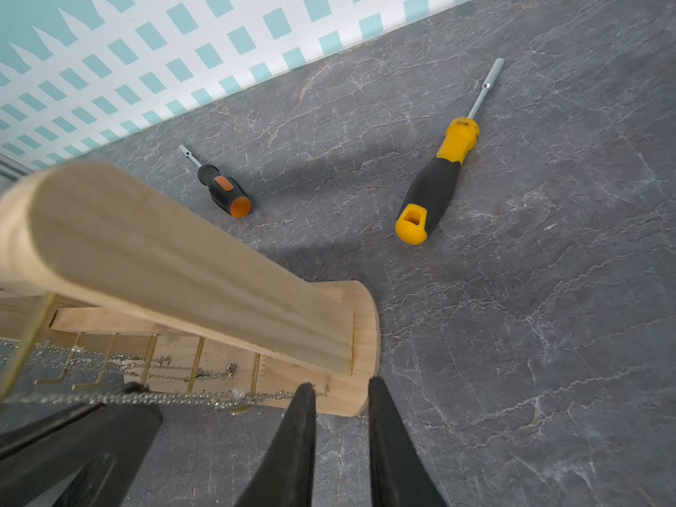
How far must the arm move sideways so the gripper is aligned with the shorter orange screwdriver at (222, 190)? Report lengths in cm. 12.7 cm left
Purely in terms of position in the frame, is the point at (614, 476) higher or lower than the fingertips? lower
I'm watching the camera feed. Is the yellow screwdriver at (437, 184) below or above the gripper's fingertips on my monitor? above
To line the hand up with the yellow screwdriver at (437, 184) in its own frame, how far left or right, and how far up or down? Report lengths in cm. 7.4 cm right, then 2.9 cm up
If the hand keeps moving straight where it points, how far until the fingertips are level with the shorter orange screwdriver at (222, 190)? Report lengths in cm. approximately 23.4 cm
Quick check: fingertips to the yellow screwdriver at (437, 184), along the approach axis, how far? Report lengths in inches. approximately 6.1 in
